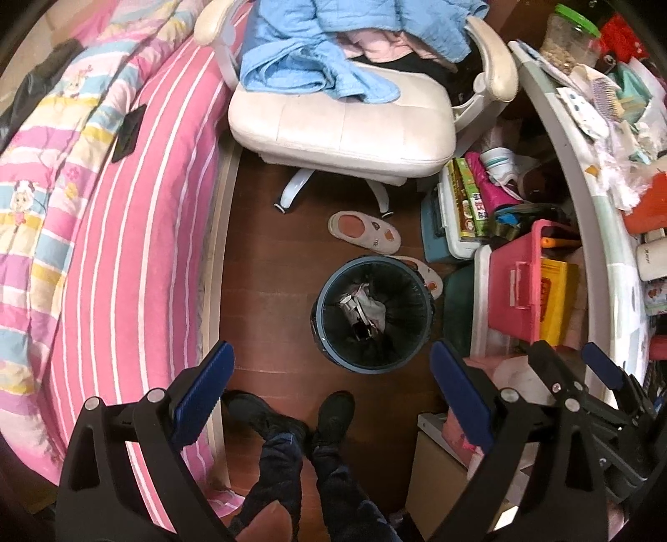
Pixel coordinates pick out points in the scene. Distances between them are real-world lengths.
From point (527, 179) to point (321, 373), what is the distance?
2.848ft

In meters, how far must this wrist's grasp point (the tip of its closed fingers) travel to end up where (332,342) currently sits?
0.449

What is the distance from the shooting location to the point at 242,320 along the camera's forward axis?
0.824 m

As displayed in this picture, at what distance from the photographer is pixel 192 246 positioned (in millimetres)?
493

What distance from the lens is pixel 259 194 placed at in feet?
2.969

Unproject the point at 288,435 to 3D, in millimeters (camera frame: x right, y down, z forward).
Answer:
(-128, 490, 639)

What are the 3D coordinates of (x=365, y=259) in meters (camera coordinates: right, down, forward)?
(0.077, -0.025, 0.580)

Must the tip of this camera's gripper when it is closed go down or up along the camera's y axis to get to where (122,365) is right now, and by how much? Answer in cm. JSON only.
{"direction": "down", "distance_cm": 13.7}

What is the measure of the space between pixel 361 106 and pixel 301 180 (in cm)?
38.3

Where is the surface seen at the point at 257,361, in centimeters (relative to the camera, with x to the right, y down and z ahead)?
(-25.4, 30.9, 80.5)

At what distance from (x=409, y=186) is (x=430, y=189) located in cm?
15.7

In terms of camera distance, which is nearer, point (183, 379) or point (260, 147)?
point (183, 379)

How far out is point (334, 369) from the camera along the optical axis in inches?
32.41

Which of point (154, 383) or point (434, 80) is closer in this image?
point (154, 383)

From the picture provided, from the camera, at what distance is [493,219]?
0.524 meters

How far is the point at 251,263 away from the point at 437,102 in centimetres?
75.4

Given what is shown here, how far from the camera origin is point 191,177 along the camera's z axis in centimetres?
45.6

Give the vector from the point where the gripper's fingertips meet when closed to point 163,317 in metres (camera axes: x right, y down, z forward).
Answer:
(-0.298, 0.049, 0.248)

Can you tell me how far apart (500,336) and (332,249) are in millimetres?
611

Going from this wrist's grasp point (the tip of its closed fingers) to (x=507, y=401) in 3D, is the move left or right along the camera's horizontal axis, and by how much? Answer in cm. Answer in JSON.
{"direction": "right", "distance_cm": 5.9}

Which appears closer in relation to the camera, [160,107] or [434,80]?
[160,107]

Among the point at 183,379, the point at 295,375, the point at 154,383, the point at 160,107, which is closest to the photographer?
the point at 183,379

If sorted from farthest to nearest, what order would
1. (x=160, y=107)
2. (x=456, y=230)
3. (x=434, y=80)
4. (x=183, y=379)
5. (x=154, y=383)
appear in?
(x=456, y=230) → (x=434, y=80) → (x=160, y=107) → (x=154, y=383) → (x=183, y=379)

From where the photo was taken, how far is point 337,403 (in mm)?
766

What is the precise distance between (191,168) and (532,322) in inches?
29.13

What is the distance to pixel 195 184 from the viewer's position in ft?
1.563

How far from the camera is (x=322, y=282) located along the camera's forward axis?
87.0cm
